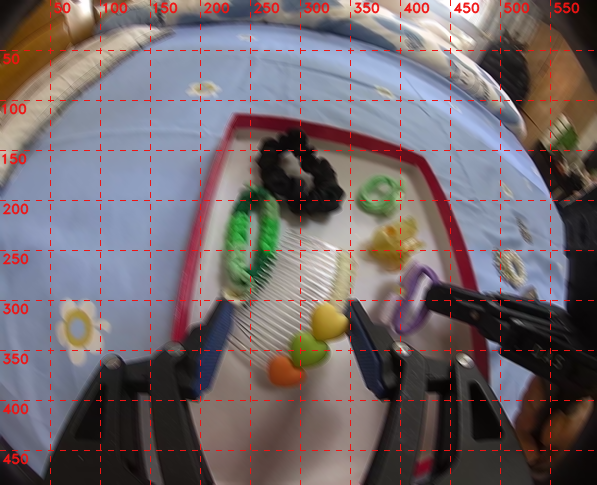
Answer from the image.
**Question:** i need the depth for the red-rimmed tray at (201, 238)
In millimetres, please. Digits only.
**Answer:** 136

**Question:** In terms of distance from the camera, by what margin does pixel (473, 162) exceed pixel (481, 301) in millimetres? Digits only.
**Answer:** 207

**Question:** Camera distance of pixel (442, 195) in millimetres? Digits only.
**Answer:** 189

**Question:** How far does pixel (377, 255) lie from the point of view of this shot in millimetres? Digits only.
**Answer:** 167

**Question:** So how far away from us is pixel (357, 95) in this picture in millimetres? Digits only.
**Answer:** 301

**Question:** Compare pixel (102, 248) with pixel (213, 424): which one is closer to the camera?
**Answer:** pixel (213, 424)

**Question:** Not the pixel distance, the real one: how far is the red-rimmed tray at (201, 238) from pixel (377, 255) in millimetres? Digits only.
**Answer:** 126

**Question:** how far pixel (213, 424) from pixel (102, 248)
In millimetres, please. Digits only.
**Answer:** 140

